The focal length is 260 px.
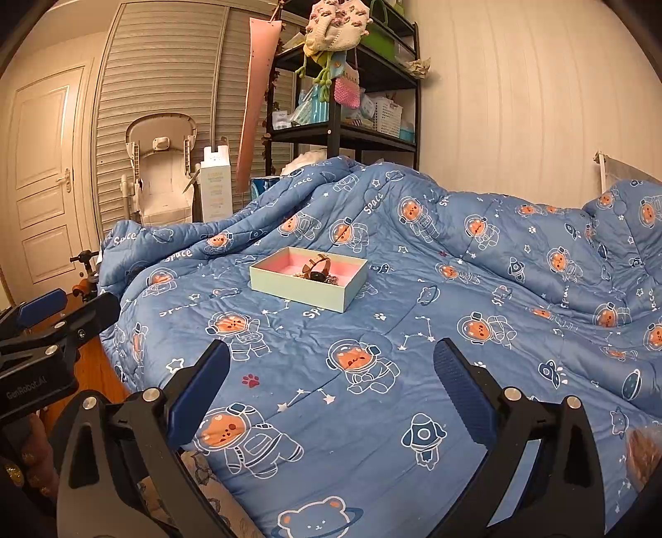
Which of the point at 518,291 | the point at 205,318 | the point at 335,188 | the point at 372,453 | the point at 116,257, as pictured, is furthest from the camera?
the point at 335,188

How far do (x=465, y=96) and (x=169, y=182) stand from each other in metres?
1.92

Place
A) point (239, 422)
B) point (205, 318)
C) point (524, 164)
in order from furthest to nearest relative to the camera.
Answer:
point (524, 164), point (205, 318), point (239, 422)

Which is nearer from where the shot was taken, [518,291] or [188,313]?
[188,313]

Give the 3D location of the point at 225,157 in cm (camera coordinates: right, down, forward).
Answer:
(-38.2, -39.8, 81.2)

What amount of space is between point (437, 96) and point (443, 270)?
1.31 metres

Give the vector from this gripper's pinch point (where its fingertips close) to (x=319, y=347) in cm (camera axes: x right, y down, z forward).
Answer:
(-1.7, 7.7, 21.9)

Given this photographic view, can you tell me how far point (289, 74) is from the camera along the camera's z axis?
5.761 feet

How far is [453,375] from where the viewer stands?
0.280ft

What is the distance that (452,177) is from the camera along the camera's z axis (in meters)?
1.36

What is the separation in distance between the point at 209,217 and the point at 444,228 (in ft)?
2.58

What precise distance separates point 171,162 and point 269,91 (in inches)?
30.61

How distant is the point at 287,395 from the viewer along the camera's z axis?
0.26 m

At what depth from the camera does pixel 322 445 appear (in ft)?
0.66

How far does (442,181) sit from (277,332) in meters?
1.44

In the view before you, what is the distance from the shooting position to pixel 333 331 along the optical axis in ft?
1.26

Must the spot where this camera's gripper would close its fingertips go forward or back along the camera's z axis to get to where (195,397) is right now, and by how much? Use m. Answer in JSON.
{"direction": "back", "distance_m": 0.058}

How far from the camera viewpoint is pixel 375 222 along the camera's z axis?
0.67 metres

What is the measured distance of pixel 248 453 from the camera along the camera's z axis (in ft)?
0.59

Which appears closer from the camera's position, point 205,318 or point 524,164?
point 205,318

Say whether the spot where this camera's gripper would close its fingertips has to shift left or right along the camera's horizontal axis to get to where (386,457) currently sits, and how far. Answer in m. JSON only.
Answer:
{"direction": "right", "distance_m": 0.052}

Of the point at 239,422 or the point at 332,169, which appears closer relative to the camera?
the point at 239,422

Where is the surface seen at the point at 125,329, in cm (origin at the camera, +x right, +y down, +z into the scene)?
(-40.7, 12.4, 37.2)

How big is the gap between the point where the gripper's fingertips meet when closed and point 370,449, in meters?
0.16

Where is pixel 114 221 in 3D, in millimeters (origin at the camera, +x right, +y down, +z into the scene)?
(-1356, -287, 1147)

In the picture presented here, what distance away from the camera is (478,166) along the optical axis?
1213 millimetres

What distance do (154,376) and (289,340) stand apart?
8.08 inches
